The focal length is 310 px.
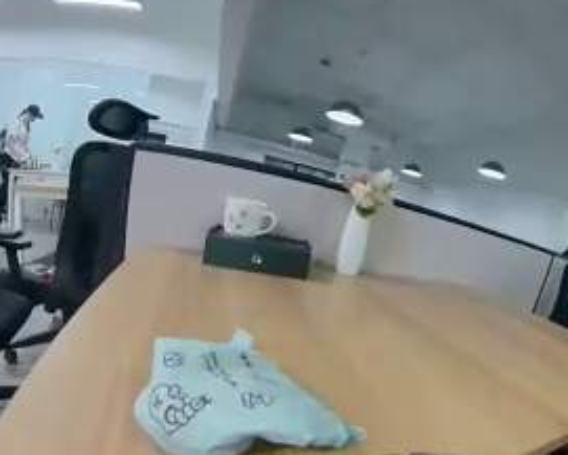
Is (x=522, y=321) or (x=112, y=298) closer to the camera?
(x=112, y=298)

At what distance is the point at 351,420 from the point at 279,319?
0.247m

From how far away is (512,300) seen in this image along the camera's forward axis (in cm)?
118.3

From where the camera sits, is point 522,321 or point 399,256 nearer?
point 522,321

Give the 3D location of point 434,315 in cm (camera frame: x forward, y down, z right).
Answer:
(62.9, 19.2, 33.0)

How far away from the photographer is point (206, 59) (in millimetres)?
4930

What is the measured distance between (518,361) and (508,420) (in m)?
0.234

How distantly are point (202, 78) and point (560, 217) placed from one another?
6.427 metres

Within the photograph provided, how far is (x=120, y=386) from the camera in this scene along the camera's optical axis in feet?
0.897

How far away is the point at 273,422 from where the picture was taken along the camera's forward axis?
7.35 inches

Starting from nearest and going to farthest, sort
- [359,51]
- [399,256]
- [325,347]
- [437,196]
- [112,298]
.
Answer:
[325,347] → [112,298] → [399,256] → [359,51] → [437,196]

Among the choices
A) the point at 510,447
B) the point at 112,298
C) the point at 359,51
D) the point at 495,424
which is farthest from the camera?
the point at 359,51

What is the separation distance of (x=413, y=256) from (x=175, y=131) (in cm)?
487.0

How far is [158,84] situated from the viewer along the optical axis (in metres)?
4.937

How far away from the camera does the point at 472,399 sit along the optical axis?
0.291 m

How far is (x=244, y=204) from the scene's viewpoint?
79.9cm

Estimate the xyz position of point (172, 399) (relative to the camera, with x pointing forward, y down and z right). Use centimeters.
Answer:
(20.4, 11.1, -8.2)

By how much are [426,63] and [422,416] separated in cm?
471.8

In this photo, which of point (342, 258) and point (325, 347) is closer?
point (325, 347)

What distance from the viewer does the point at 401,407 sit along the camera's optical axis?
276mm

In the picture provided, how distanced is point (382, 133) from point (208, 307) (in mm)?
6661

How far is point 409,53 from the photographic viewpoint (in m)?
3.858

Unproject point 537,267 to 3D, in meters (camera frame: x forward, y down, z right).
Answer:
(1.201, 0.144, 1.211)
